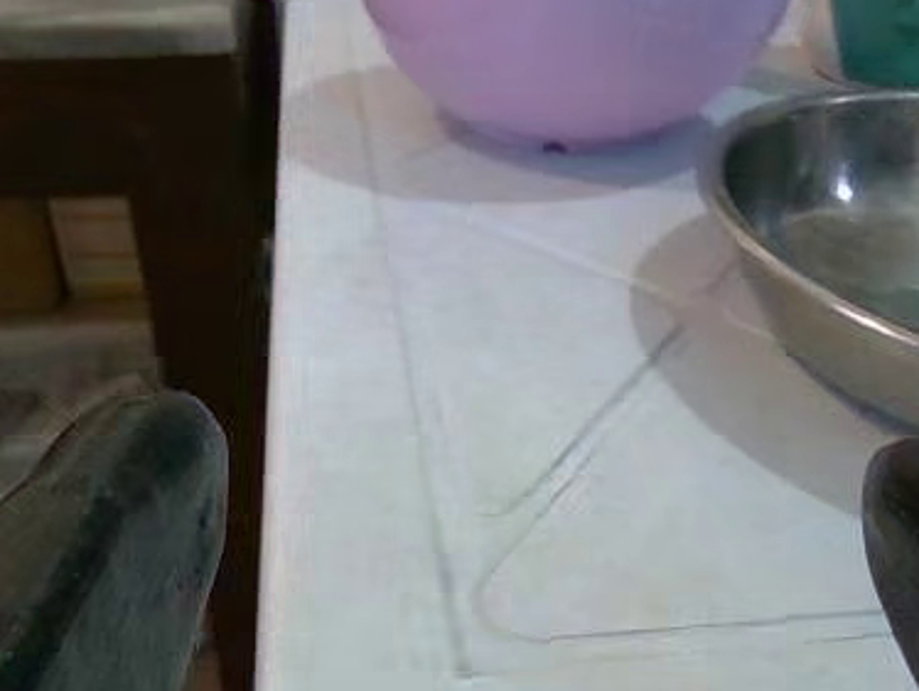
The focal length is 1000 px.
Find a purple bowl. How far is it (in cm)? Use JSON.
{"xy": [573, 1], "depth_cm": 25.2}
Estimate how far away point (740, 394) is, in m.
0.205
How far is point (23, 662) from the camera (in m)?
0.060
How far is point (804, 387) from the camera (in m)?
0.207
